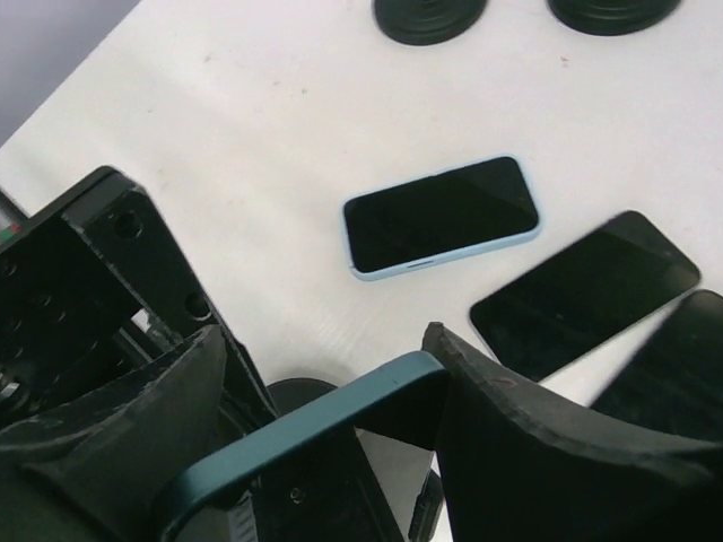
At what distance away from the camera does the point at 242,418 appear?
16.1 centimetres

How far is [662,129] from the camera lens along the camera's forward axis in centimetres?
39.5

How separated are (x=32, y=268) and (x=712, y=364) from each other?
37.9 centimetres

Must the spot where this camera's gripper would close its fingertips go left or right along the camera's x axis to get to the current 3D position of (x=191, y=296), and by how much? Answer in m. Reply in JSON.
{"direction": "left", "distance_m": 0.044}

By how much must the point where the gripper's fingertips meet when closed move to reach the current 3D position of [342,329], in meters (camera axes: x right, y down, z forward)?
(-0.004, 0.027, 0.236)

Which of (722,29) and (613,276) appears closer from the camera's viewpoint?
(613,276)

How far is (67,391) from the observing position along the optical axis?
0.531 ft

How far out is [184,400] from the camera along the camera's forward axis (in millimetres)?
104

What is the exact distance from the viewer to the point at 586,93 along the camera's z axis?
420 mm

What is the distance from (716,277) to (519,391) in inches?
12.99

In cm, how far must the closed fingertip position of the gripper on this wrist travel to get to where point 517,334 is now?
24.3

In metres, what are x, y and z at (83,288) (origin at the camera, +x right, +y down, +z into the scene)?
(-0.089, 0.006, 0.149)

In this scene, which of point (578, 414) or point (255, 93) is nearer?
point (578, 414)

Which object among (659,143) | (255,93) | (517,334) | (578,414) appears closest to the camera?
(578,414)

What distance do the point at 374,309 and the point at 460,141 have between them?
6.53 inches

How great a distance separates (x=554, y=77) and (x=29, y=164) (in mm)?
555

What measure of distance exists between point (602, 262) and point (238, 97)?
14.71 inches

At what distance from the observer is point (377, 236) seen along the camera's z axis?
403 millimetres

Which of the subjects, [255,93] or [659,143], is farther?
[255,93]

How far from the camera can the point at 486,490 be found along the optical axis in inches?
3.64

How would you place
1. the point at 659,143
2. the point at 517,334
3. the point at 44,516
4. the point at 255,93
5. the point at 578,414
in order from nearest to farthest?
the point at 44,516
the point at 578,414
the point at 517,334
the point at 659,143
the point at 255,93

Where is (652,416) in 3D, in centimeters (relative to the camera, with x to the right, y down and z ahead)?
(18.6, 9.3, 32.3)

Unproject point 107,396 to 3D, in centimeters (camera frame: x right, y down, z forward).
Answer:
(-4.7, 2.3, 8.7)

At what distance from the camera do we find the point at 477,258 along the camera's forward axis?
0.385m

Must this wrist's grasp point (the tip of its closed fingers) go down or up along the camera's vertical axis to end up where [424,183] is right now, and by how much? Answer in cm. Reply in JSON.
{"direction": "up", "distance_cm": 9.2}

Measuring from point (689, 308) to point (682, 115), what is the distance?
0.524ft

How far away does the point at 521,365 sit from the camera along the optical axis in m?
0.349
